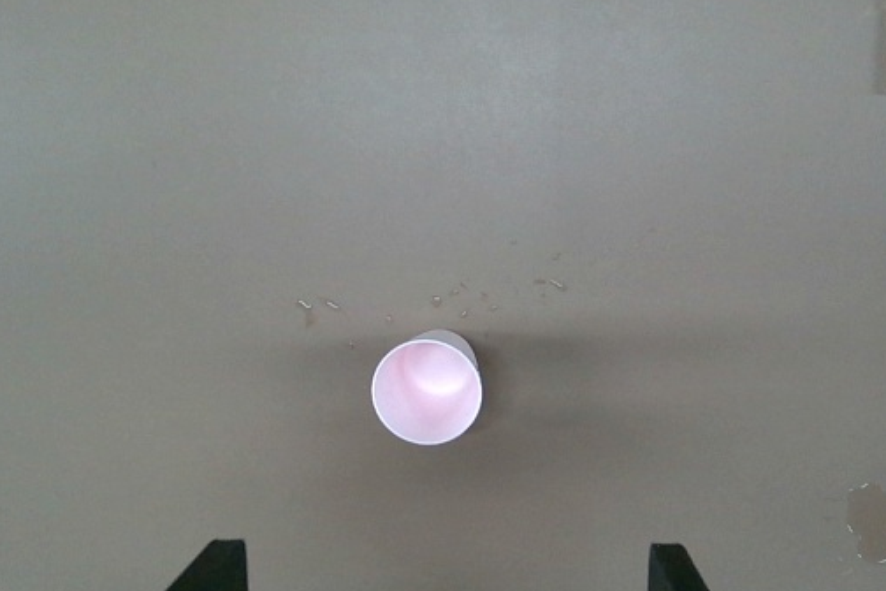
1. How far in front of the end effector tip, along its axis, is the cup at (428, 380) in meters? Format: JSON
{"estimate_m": 0.371}
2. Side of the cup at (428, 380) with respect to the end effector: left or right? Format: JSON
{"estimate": "left"}
